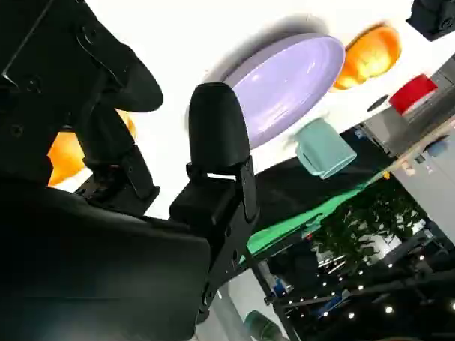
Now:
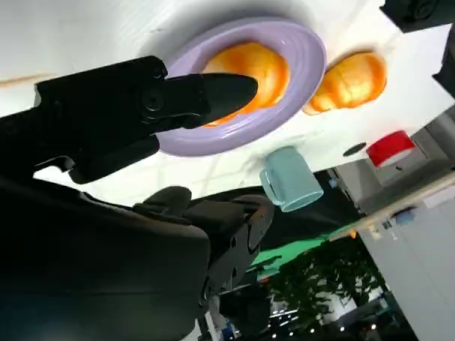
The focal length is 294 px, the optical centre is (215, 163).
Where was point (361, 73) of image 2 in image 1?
[377, 50]
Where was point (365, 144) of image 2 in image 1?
[387, 96]
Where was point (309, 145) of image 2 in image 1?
[335, 112]
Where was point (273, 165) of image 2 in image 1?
[304, 138]
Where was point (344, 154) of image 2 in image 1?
[368, 110]
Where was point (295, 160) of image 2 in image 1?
[324, 129]
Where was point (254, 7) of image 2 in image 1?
[279, 30]
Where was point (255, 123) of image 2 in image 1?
[287, 112]
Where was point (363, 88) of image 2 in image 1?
[380, 62]
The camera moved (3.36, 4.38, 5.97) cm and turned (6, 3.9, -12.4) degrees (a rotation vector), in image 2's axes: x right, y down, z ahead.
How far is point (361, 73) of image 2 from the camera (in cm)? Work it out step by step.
Match in image 1: (377, 50)
Lens distortion: small
Corrected for the turn = (377, 50) rotated by (-6, -3.9, 12.4) degrees = (364, 120)
Parallax in y = 120 − 73 = 47 px
Pixels from centre = 120 − 163 = -43 px
Depth = (focal length × move down − pixels from centre × move ahead) ÷ parallax = (294 × 4.38 − (-43) × 5.97) ÷ 47 = (1287.72 − (-256.71)) ÷ 47 = 1544.43 ÷ 47 = 32.9 cm
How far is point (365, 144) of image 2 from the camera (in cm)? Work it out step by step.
Match in image 1: (387, 96)
Lens distortion: small
Corrected for the turn = (387, 96) rotated by (-6, -3.9, 12.4) degrees = (366, 164)
Parallax in y = 164 − 144 = 20 px
Pixels from centre = 164 − 163 = 1 px
Depth = (focal length × move down − pixels from centre × move ahead) ÷ parallax = (294 × 4.38 − 1 × 5.97) ÷ 20 = (1287.72 − 5.97) ÷ 20 = 1281.75 ÷ 20 = 64.1 cm
